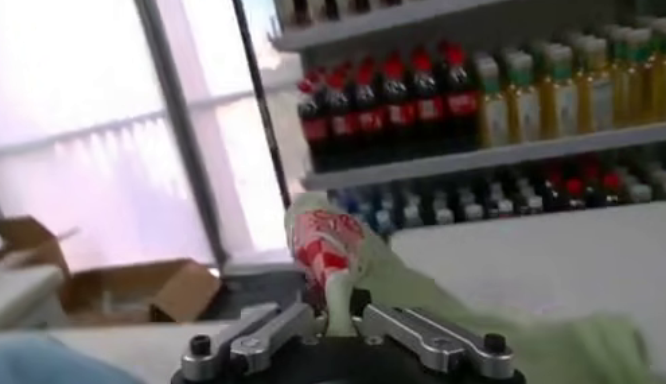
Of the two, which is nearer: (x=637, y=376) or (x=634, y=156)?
(x=637, y=376)

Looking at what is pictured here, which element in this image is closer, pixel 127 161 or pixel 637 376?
pixel 637 376

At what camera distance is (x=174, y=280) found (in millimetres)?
1814

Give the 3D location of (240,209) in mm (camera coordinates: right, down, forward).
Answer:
(-423, 79, 1994)

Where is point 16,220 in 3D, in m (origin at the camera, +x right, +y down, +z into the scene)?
(-1.522, 0.136, 2.030)

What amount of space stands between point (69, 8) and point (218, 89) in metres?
0.71

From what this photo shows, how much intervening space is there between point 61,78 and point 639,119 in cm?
209.6

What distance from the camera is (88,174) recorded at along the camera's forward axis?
2.04 meters

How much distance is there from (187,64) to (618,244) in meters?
1.69

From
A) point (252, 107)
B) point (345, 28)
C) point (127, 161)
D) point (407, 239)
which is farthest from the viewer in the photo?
point (127, 161)

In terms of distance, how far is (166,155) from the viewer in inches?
77.05

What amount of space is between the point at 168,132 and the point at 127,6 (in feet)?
1.75

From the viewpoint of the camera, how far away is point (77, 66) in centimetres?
185.3

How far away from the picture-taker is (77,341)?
20.08 inches

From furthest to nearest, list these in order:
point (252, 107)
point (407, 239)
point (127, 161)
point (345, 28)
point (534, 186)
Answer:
point (127, 161), point (252, 107), point (534, 186), point (345, 28), point (407, 239)

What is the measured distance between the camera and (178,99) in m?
1.83

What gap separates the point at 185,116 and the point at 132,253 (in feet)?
2.62

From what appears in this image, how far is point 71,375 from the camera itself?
1.059ft

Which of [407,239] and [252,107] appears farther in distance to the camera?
[252,107]

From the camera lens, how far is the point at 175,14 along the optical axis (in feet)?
5.61

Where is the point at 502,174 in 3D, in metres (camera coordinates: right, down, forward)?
(0.473, -0.049, 1.276)

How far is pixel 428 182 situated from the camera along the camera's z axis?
131.4cm

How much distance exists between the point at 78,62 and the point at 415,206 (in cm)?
160.2
